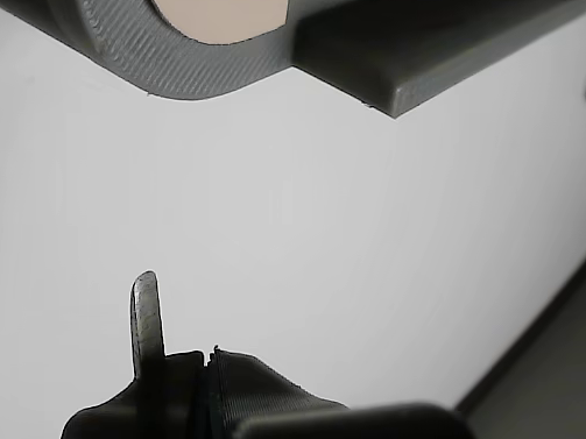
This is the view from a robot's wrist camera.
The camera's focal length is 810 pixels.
Estimate, in the real 3D scene, the distance from the spot at (x=195, y=114) to the spot at (x=259, y=136). -> 30 mm
Estimate, in the real 3D scene, the distance from the spot at (x=48, y=340) to the spot at (x=63, y=129). -> 61 mm
Estimate, in the real 3D scene, the distance from the spot at (x=33, y=233) to the spot at (x=238, y=39). -> 80 mm
In terms of depth, which comes first from the camera: the spot at (x=63, y=129) or the spot at (x=238, y=39)? -> The spot at (x=238, y=39)
Please tell me whether the spot at (x=33, y=233) or the spot at (x=259, y=136) is farther from the camera. -> The spot at (x=259, y=136)
the depth at the spot at (x=493, y=238)? -> 468 mm
Along the viewing direction, how far away is the spot at (x=48, y=340)? -> 196 mm
